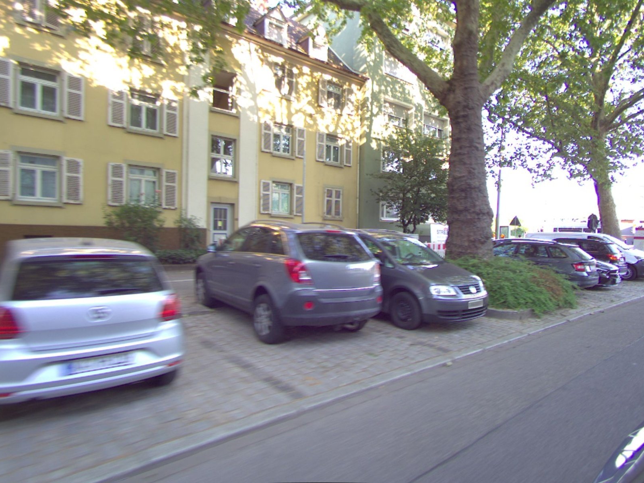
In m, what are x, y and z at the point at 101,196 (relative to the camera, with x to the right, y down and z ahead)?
(-8.31, -1.63, 15.02)

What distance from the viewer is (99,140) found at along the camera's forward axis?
587 inches

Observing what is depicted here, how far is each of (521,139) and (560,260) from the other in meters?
11.6

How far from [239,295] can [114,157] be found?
11.6 m

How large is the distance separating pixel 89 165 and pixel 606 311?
1659 cm

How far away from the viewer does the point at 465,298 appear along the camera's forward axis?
656 centimetres

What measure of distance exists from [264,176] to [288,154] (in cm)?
186

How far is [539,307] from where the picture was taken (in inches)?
328

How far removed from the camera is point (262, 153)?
1944cm

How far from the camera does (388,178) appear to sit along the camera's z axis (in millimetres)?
20510

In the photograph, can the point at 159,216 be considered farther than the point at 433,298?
Yes

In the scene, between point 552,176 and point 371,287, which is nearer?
point 371,287

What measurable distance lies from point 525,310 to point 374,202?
1635 centimetres

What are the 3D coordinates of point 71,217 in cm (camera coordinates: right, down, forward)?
(-907, -84, 1444)

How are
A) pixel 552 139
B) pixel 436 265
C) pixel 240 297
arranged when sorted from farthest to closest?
1. pixel 552 139
2. pixel 436 265
3. pixel 240 297

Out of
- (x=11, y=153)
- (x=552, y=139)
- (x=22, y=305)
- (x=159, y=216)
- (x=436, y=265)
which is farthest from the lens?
(x=552, y=139)

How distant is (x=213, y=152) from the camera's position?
58.6ft

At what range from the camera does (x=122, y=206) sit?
15.5m

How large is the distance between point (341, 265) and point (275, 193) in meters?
15.2

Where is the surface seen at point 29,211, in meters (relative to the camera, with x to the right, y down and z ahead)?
(-9.99, -1.01, 13.61)

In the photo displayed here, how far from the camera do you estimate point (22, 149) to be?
13.4 metres

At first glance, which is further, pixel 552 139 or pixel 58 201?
pixel 552 139

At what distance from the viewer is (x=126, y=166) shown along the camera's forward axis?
15528 millimetres
